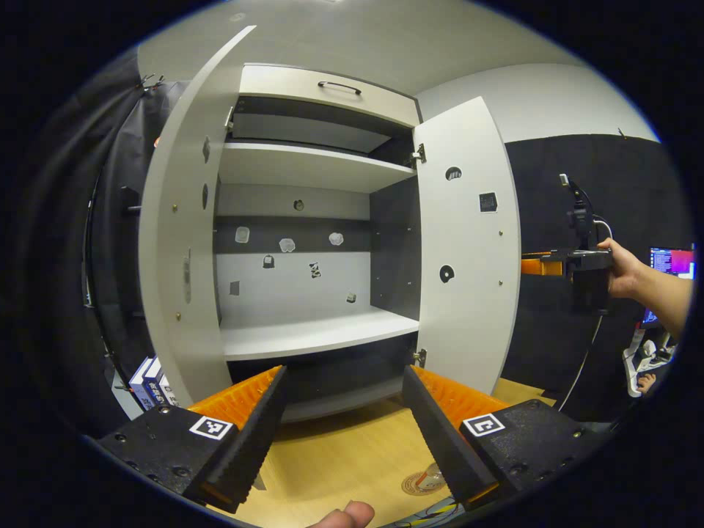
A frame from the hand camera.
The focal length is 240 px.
(1) What depth would a depth sensor at the camera report for the cabinet @ (x=316, y=168)?
[a] 53 cm [b] 110 cm
Solution: [a]
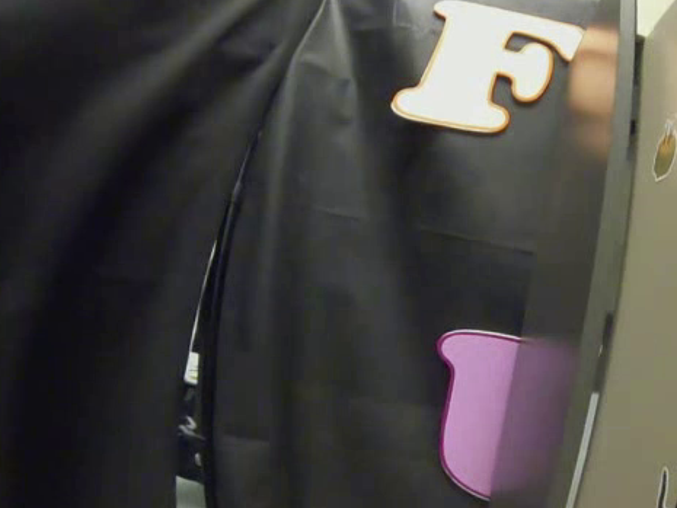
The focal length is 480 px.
(2) What depth would a depth sensor at the camera report for the spot at (x=602, y=408)?
[a] 49 cm [b] 25 cm
Solution: [b]
